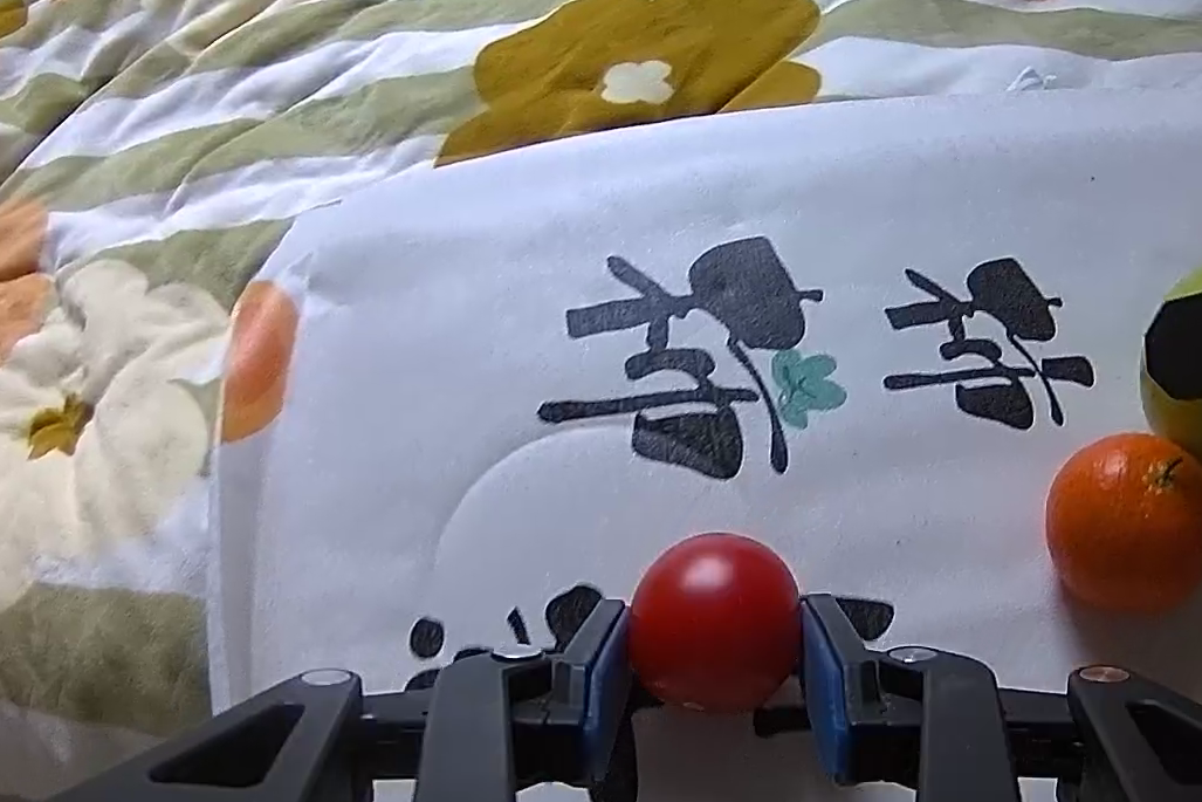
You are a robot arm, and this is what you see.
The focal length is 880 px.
Looking from the camera, should the label 'the small orange near column 1132, row 518 is on the right of the red cherry tomato near column 716, row 638' be rejected?
1. no
2. yes
1. no
Knock the red cherry tomato near column 716, row 638 into the small orange near column 1132, row 518: which way does the small orange near column 1132, row 518 go on camera, left or right?
1. right
2. left
1. right
